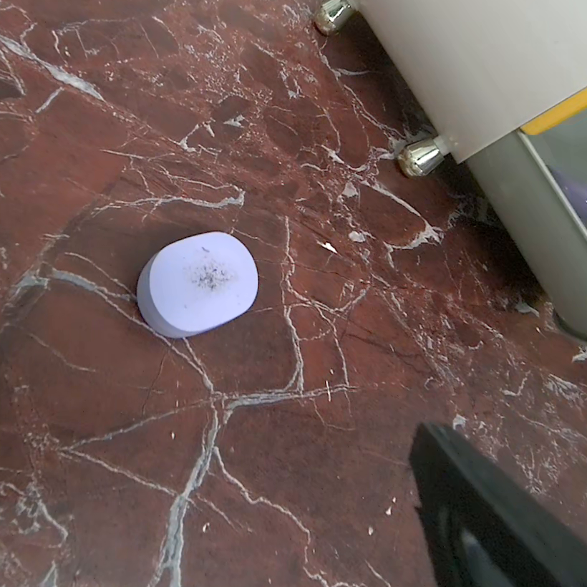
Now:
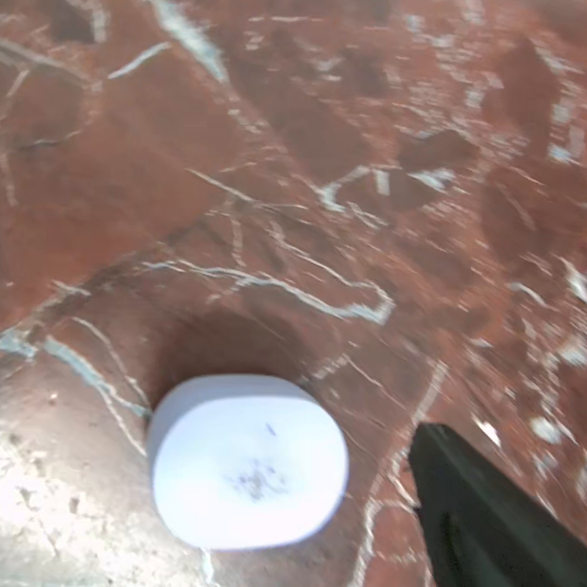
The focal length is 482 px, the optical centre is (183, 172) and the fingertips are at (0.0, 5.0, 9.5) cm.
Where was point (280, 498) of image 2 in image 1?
[226, 284]
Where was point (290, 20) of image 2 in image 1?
[126, 61]
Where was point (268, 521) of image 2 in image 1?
[225, 300]
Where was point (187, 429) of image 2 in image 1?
[160, 264]
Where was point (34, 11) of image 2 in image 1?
out of view
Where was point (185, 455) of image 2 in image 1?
[162, 281]
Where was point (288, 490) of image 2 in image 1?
[229, 278]
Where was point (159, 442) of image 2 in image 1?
[147, 281]
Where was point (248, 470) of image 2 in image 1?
[202, 273]
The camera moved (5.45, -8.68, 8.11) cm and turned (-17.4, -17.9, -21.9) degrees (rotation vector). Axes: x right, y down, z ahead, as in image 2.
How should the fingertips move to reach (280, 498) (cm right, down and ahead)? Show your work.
Match in image 1: (226, 284)
Lens distortion: small
With the camera's turn undone = (226, 284) rotated by (17.4, 17.9, 21.9) degrees = (361, 178)
Parallax in y = 178 − 498 = -320 px
Pixels from centre = 178 − 172 = 6 px
Depth = (focal length × move down − pixels from centre × move ahead) ÷ parallax = (482 × (-8.68) − 6 × 8.11) ÷ (-320) = (-4183.76 − 48.66) ÷ (-320) = -4232.42 ÷ (-320) = 13.2 cm
Right of the camera ≈ 2.7 cm
Down from the camera ≈ 8.4 cm
Offset = (right, down, depth) − fingertips = (2.7, 8.4, 13.2) − (0.0, 5.0, 9.5) = (2.7, 3.4, 3.7) cm
If I closed now, would that point be between the fingertips? no
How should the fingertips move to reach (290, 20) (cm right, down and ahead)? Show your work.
Match in image 1: (126, 61)
Lens distortion: small
With the camera's turn undone = (126, 61) rotated by (17.4, 17.9, 21.9) degrees = (363, -99)
Parallax in y = -99 − 20 = -119 px
Pixels from centre = -99 − 172 = -271 px
Depth = (focal length × move down − pixels from centre × move ahead) ÷ parallax = (482 × (-8.68) − (-271) × 8.11) ÷ (-119) = (-4183.76 − (-2197.81)) ÷ (-119) = -1985.95 ÷ (-119) = 16.7 cm
Right of the camera ≈ 3.7 cm
Down from the camera ≈ -4.9 cm
Offset = (right, down, depth) − fingertips = (3.7, -4.9, 16.7) − (0.0, 5.0, 9.5) = (3.7, -9.9, 7.2) cm
If I closed now, would that point be between the fingertips? no
